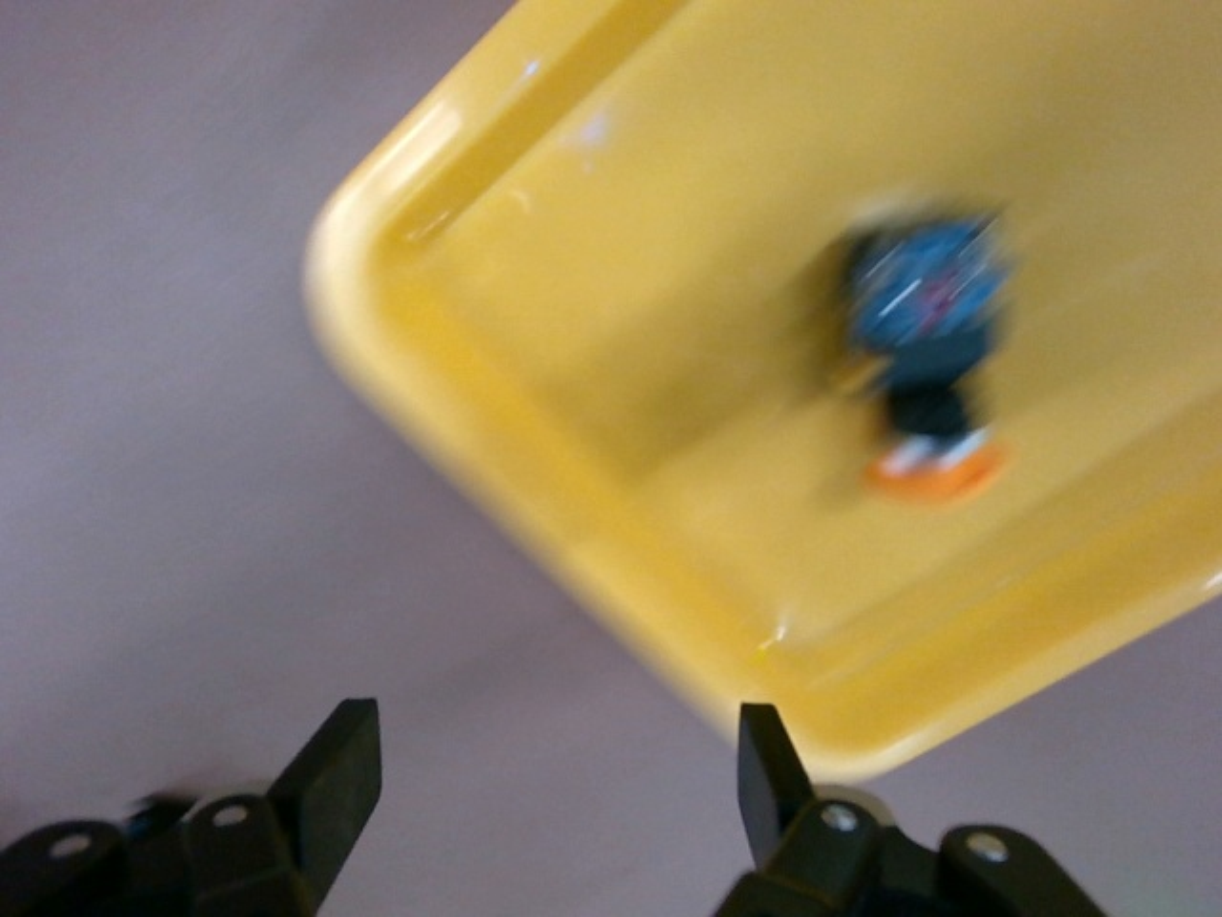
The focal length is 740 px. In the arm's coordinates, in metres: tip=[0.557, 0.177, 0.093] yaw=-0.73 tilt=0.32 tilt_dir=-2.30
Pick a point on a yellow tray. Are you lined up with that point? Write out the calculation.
Yellow tray: at (575, 272)
Spot straight below the gripper: (577, 559)
Offset right in the picture: about 0.002 m
Offset up in the picture: about 0.083 m
Picture right, in the arm's axes = (cos(yaw), sin(yaw)) = (cos(-0.73), sin(-0.73)) = (0.745, -0.667)
Picture up, in the arm's axes = (-sin(yaw), cos(yaw)) = (0.667, 0.745)
Move = offset right * picture right + offset up * picture up = 0.002 * (0.745, -0.667) + 0.083 * (0.667, 0.745) = (0.057, 0.061) m
Target = tip + move = (0.557, 0.177) + (0.057, 0.061) = (0.614, 0.238) m
Length of the move = sqrt(0.057^2 + 0.061^2) = 0.083 m
Lined up (within 0.02 m)? 0.083 >= 0.02, so no
